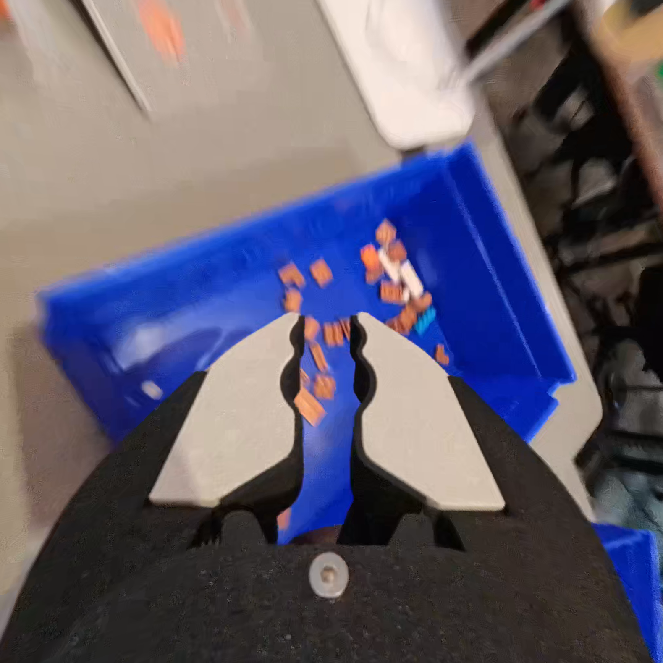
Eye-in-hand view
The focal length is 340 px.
The photo places the spot at pixel (x=268, y=509) at a depth of 0.071m.
The photo places the spot at pixel (x=318, y=232) at a depth of 0.237m.
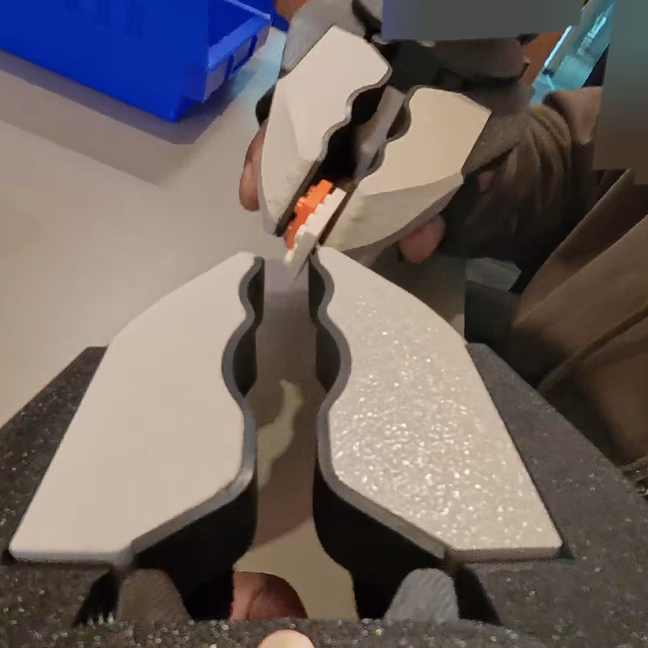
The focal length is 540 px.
The photo places the spot at pixel (x=437, y=322) at a depth of 0.102m.
The photo places the spot at pixel (x=285, y=374) at a depth of 0.268m.
